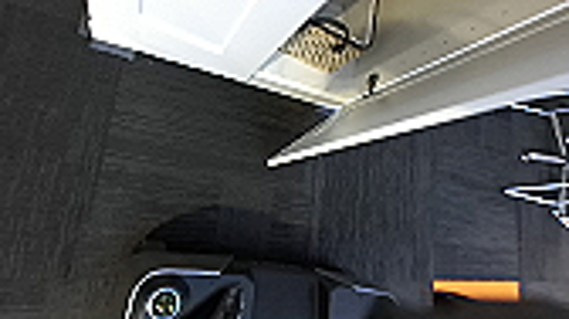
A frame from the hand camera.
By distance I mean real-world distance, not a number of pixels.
Euclidean pixel x=411, y=178–pixel x=418, y=276: 0.40 meters
less depth (pixel x=140, y=249 vs pixel x=472, y=235): pixel x=140, y=249
Distance (pixel x=472, y=235, pixel x=123, y=103): 1.54 meters
pixel x=140, y=249 → pixel x=567, y=279 length: 2.39 meters
pixel x=25, y=18 vs pixel x=418, y=276 nearer: pixel x=25, y=18
pixel x=123, y=103 camera range: 0.80 meters
camera depth of pixel x=567, y=279: 1.82 meters
